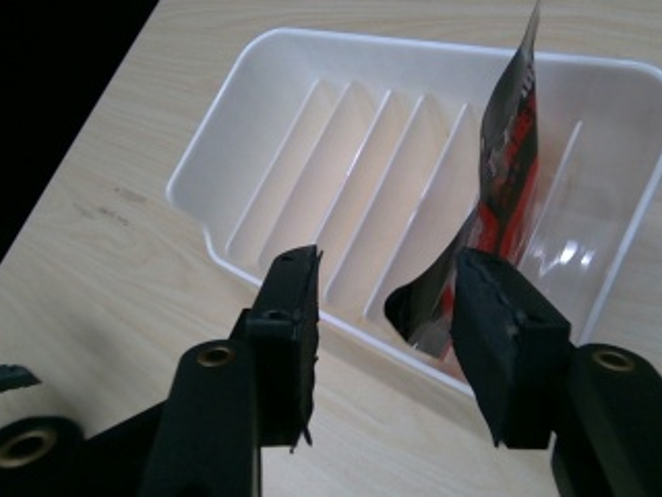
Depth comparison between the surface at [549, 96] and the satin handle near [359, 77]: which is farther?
not in the image
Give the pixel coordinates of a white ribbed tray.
[216, 156]
